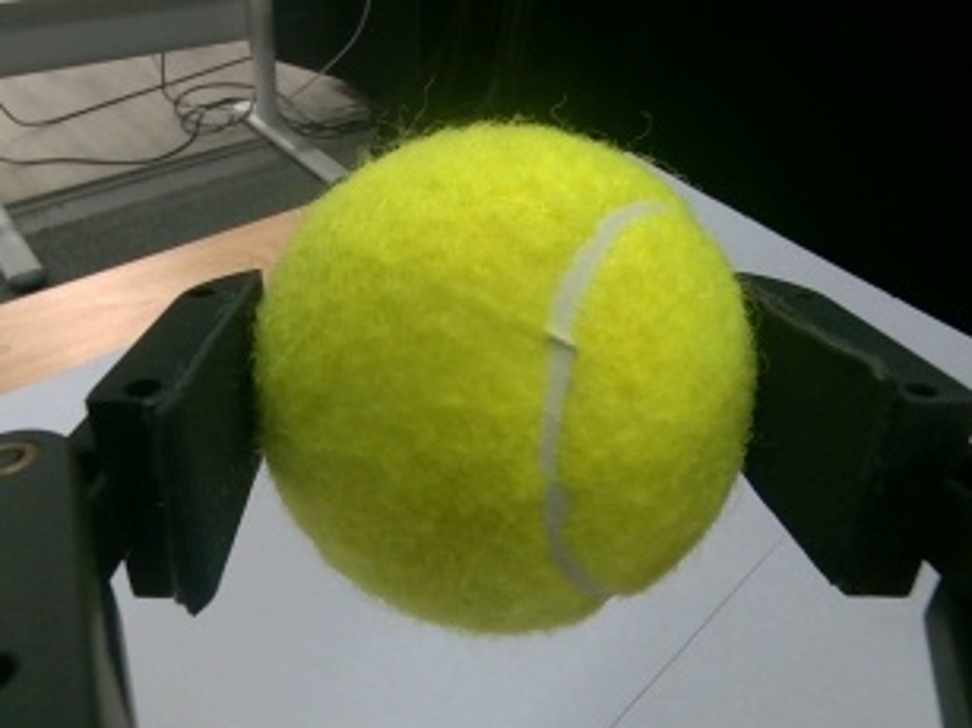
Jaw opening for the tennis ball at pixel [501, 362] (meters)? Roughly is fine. A grasp on the tennis ball at pixel [501, 362] requires a jaw opening of about 0.07 meters.
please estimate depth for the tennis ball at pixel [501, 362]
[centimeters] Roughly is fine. The camera is separated from the tennis ball at pixel [501, 362] by 8 centimeters.
